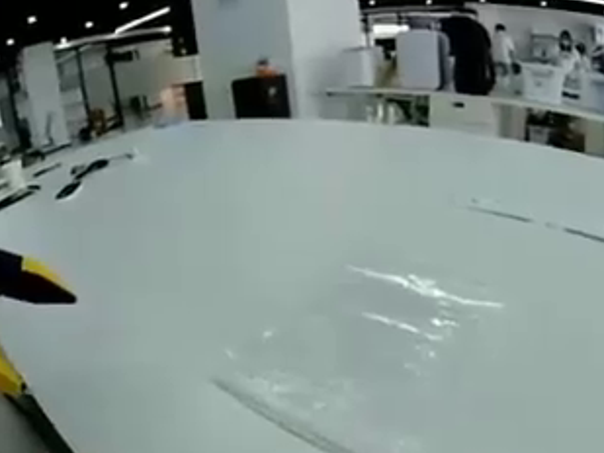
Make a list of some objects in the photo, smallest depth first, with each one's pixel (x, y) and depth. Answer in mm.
white cabinet: [474, 114], 2109 mm
white square pillar: [43, 102], 5073 mm

